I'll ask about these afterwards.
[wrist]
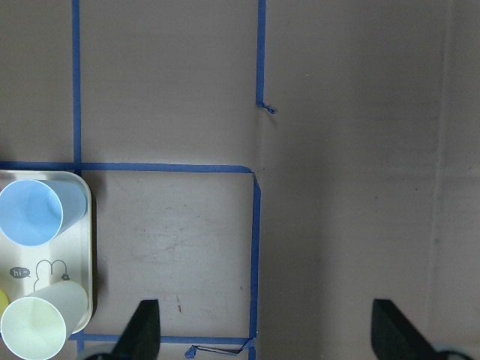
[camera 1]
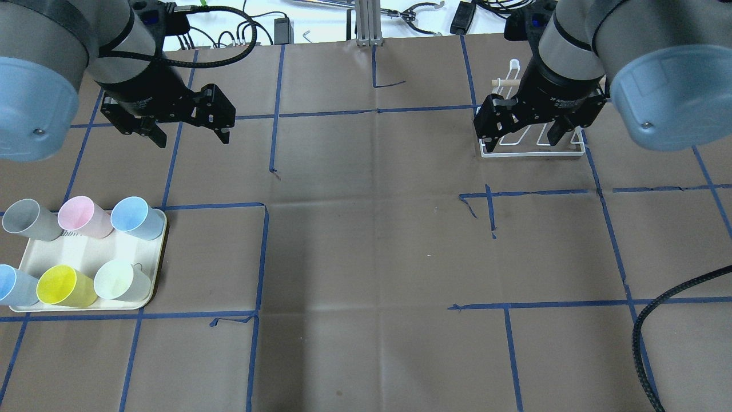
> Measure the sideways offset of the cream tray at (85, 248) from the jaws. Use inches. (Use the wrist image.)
left: 9.0
